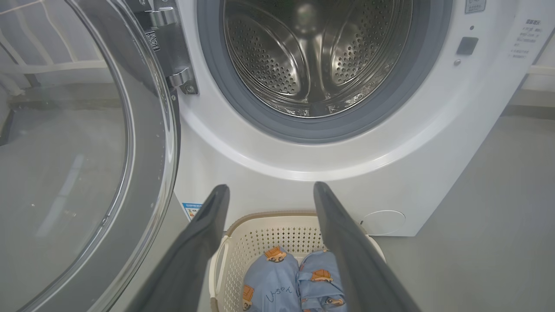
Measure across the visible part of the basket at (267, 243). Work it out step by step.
True size ~ 24.0 cm
Edge pixels: (208, 288), (311, 211)
Apparent size = sqrt((311 - 208)**2 + (288 - 211)**2) = 129 px
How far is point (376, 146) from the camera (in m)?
0.384
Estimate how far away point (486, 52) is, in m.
0.269
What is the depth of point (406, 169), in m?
0.392
